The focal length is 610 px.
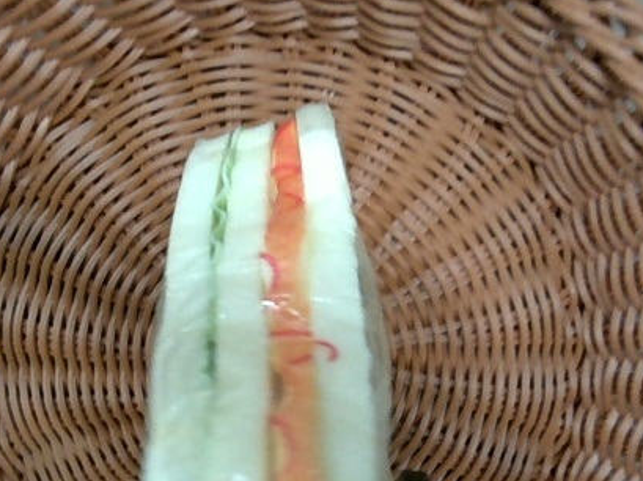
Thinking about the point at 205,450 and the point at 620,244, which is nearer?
the point at 205,450

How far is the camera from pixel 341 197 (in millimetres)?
167

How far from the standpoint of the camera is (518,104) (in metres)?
0.195

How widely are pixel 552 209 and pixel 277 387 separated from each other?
0.128 m

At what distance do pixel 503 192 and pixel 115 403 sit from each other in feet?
0.513

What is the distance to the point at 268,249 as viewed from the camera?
15.5cm

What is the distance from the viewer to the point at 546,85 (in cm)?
18.4

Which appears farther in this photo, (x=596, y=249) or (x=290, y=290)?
(x=596, y=249)

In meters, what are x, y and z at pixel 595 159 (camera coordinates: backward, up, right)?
(-0.185, 0.024, 0.083)

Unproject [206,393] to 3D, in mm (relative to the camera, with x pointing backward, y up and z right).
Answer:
(-130, -33, -25)

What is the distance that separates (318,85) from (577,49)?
3.19 inches

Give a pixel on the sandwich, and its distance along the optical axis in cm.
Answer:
(269, 389), 12.9 cm

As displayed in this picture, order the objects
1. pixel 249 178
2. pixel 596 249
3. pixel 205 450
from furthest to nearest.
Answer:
pixel 596 249
pixel 249 178
pixel 205 450

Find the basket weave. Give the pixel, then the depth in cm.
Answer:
(585,230), 20.2 cm

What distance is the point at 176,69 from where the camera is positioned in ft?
0.694

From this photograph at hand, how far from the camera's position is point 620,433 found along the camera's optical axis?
0.194m

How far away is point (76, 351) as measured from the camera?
21.9 cm

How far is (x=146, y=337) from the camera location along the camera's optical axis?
0.217m

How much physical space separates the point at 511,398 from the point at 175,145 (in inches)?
5.75
